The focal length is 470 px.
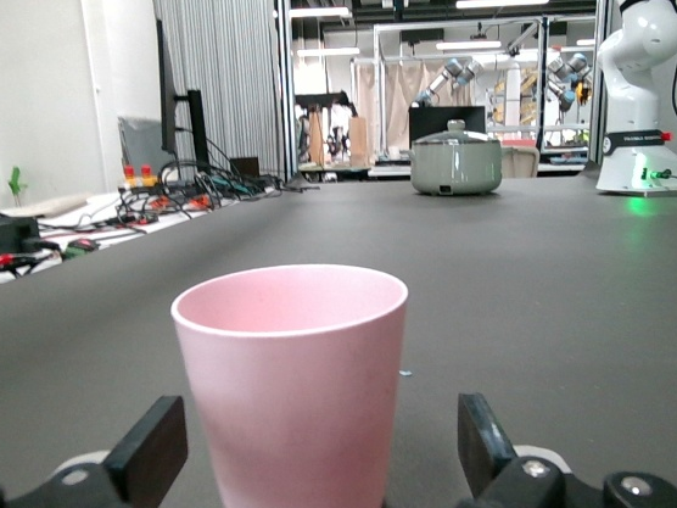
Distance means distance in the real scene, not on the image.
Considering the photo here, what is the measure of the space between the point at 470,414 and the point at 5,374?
0.969ft

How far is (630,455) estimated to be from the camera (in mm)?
191

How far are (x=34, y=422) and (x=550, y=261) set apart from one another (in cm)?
48.1

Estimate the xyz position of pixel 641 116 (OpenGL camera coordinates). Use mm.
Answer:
(691, 314, -1041)

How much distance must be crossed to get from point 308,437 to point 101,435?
0.475 ft

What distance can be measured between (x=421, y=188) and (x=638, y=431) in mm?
1094

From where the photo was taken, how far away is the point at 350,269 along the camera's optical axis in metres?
0.186

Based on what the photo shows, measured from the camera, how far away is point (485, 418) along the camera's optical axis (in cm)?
13.3

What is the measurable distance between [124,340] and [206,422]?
0.754 feet

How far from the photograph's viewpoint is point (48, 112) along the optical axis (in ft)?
8.517

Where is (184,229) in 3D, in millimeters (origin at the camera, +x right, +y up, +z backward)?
(-276, 44, -854)

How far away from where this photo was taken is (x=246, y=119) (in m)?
3.036

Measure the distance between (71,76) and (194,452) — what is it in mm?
2892

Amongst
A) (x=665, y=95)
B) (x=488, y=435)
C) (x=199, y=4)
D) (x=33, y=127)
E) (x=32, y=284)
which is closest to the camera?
(x=488, y=435)

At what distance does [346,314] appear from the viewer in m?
0.184

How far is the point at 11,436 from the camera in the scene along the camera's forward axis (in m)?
0.230

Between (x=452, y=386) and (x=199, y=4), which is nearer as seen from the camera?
(x=452, y=386)

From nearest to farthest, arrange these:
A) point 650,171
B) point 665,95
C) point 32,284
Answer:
1. point 32,284
2. point 650,171
3. point 665,95

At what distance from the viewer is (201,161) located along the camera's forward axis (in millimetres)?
1495

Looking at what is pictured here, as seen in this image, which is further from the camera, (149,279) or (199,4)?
(199,4)

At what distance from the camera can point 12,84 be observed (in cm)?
259.0

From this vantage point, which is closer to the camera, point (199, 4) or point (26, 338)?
point (26, 338)

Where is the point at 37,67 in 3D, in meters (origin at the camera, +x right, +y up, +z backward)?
(-1.615, 1.000, -2.553)
